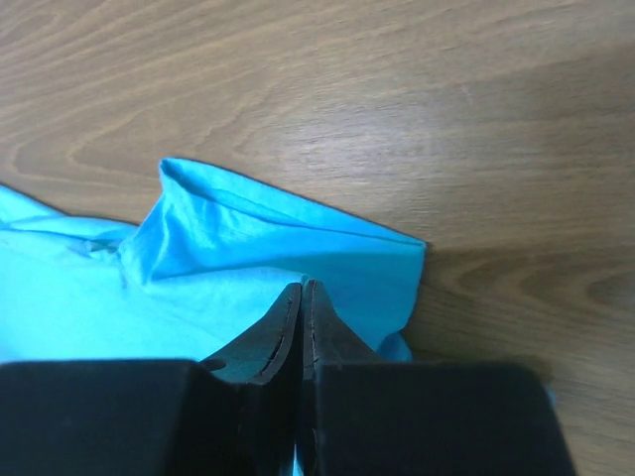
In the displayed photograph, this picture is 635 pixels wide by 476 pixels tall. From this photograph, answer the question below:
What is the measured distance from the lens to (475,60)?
0.460 ft

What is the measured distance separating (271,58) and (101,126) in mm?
156

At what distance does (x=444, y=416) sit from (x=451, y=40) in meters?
0.15

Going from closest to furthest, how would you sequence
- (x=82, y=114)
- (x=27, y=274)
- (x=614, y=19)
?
(x=614, y=19), (x=82, y=114), (x=27, y=274)

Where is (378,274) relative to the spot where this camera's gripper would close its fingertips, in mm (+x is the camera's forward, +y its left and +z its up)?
(31, -32, 4)

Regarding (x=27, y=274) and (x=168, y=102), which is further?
(x=27, y=274)

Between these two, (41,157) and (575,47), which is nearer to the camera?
(575,47)

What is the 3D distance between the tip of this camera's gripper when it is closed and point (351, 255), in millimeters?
43

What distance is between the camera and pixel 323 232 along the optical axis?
191 mm

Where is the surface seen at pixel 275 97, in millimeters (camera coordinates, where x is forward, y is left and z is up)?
(190, 21, 69)

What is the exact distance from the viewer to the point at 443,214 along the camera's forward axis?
16.1 cm

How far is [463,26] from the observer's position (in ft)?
0.46

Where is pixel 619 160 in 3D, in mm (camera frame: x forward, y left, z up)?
(126, -97, 26)

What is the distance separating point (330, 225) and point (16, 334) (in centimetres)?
47.7

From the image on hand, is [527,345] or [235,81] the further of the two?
[235,81]

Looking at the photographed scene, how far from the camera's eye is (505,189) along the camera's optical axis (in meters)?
0.15

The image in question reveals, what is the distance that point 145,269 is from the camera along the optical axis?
0.24 m

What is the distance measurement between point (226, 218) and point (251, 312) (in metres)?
0.05

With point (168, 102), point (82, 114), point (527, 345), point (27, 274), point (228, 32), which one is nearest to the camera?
point (527, 345)

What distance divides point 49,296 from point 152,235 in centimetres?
22.5

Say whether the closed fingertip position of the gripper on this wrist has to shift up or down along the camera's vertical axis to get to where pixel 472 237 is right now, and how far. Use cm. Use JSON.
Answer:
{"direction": "up", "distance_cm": 2.1}

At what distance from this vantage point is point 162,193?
0.24 m

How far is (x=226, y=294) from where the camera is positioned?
212 mm

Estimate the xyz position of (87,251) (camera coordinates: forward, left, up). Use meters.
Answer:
(0.282, 0.168, -0.008)

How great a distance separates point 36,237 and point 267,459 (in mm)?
351

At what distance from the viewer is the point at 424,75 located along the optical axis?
151 mm

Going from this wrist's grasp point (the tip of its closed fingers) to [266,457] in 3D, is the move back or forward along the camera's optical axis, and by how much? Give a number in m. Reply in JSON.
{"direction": "back", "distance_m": 0.080}
